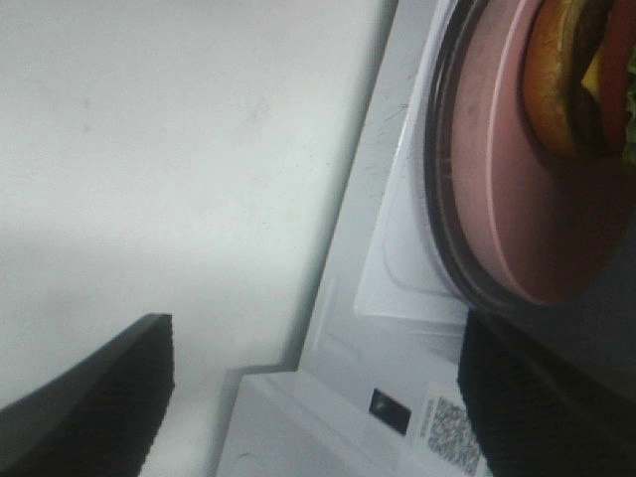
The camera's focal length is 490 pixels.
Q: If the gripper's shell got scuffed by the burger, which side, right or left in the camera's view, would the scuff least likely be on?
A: left
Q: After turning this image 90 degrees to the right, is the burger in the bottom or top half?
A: bottom
